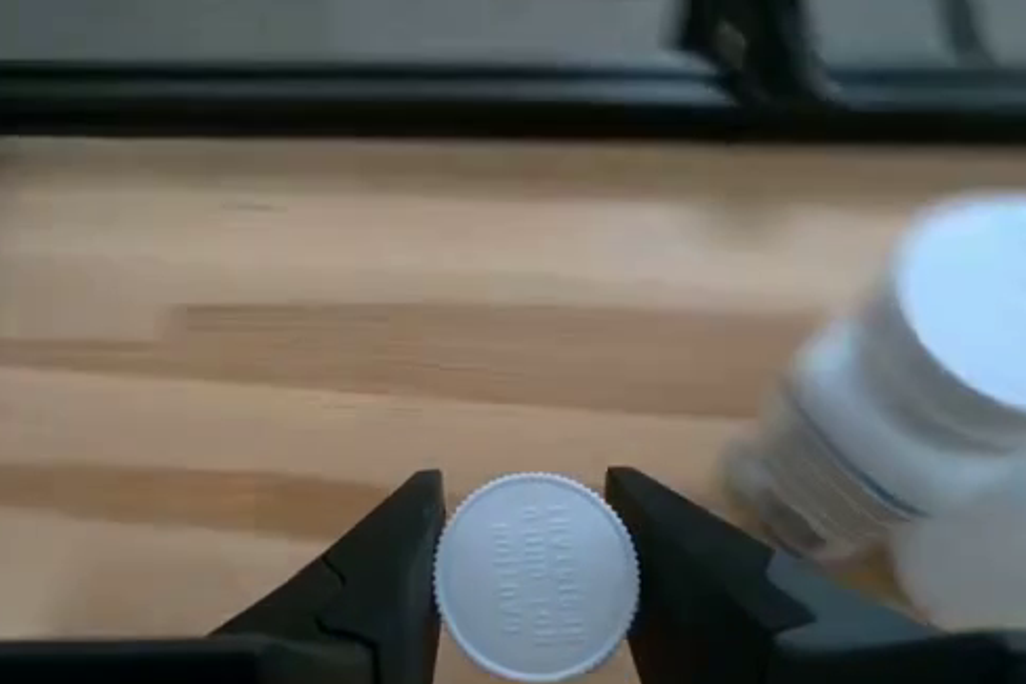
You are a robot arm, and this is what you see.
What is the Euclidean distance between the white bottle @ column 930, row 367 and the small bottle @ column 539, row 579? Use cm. about 6.9 cm
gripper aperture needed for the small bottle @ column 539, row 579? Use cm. about 2.5 cm
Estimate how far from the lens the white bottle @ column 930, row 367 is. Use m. about 0.102 m
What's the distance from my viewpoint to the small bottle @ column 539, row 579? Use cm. about 8.4 cm
